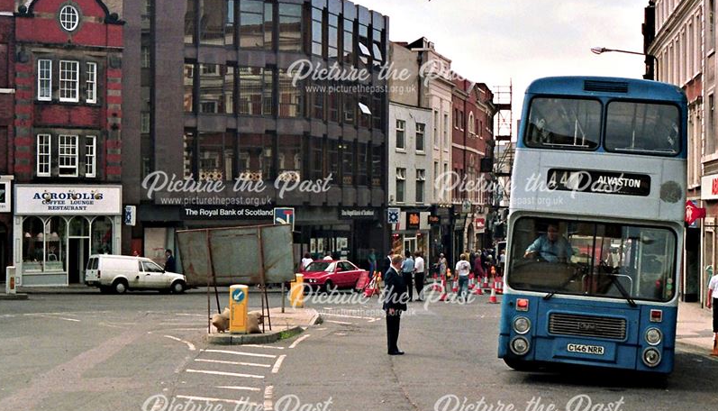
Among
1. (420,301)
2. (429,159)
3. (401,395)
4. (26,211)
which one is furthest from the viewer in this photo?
(429,159)

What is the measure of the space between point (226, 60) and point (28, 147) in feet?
33.9

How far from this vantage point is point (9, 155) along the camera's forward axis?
45829mm

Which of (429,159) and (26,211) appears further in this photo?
(429,159)

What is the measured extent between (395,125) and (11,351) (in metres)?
45.5

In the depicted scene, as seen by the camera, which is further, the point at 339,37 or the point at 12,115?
the point at 339,37

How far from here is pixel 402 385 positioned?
14.9m

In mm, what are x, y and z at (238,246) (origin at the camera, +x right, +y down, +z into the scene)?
(-2688, 912, 23914)

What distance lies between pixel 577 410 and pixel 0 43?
3889 centimetres

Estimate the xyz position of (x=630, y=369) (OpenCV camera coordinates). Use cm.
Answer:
(372, 224, 1462)

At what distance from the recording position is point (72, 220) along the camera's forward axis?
4707cm

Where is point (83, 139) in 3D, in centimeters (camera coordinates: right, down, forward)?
(-1218, -293, 4751)

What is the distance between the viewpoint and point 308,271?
45.8 m

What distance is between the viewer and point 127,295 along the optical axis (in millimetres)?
42156

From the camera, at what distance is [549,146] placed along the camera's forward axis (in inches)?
597

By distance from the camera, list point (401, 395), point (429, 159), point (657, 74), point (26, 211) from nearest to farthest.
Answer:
point (401, 395), point (26, 211), point (657, 74), point (429, 159)

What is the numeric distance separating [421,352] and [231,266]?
6053mm

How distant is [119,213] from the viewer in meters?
48.0

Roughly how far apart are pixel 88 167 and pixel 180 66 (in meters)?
6.55

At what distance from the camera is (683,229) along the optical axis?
14.9 metres

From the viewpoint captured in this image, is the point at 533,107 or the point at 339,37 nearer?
the point at 533,107

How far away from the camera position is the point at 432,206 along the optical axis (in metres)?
65.6

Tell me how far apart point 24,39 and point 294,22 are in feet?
44.1
